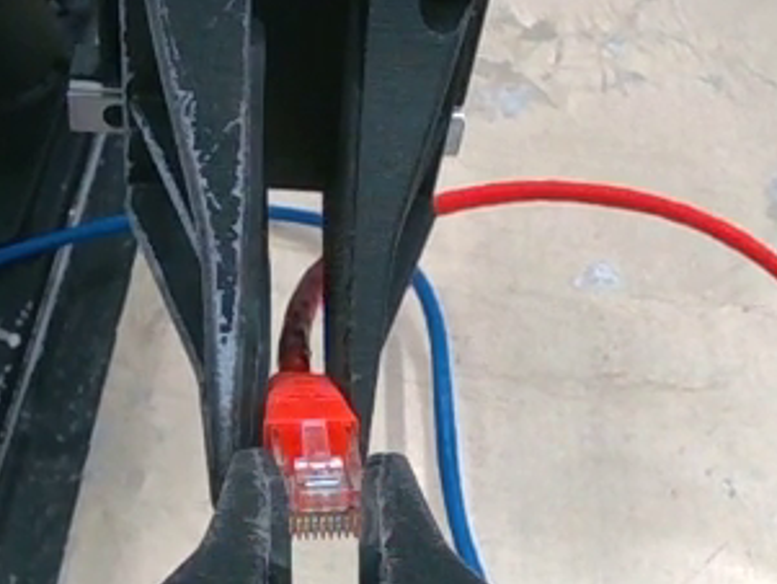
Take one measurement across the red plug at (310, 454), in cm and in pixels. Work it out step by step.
Real size ≈ 1.2 cm
Opposite edges: (272, 454), (360, 454)
Size in the image = 360 − 272 = 88 px
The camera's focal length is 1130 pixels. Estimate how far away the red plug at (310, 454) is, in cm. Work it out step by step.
Distance from the camera = focal length × real size ÷ size in the image = 1130 × 1.2 ÷ 88 = 15.4 cm
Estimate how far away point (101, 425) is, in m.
0.395
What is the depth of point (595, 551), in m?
0.355
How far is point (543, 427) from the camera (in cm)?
38.6
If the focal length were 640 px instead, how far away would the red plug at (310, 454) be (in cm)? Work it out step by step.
Distance from the camera = focal length × real size ÷ size in the image = 640 × 1.2 ÷ 88 = 8.7 cm
